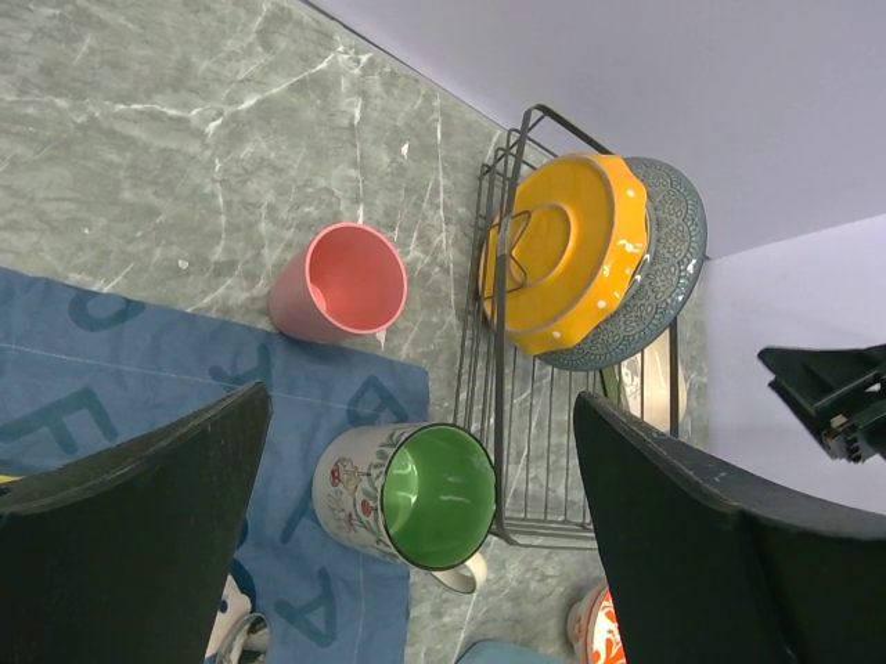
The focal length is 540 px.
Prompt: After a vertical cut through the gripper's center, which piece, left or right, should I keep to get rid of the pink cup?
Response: right

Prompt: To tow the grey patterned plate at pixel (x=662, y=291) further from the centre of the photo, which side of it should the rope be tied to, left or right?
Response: right

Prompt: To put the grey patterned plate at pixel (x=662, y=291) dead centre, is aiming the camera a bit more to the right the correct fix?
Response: yes

